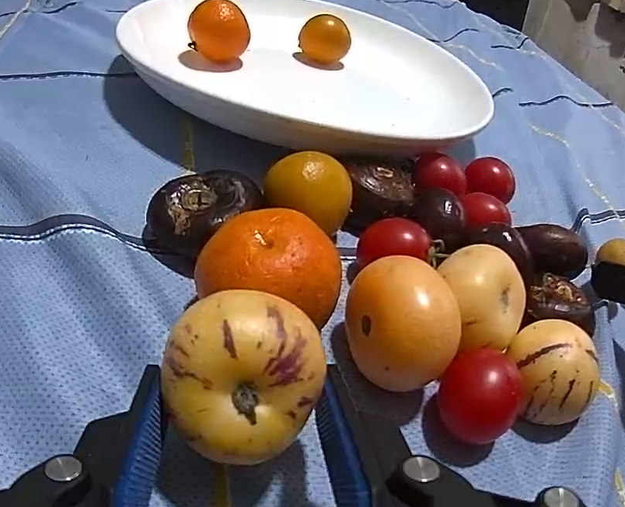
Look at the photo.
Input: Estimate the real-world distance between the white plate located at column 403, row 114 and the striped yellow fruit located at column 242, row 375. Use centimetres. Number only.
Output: 25.4
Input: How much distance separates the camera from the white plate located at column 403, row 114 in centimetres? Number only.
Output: 30.8
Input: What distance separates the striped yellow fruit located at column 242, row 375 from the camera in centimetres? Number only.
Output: 9.7
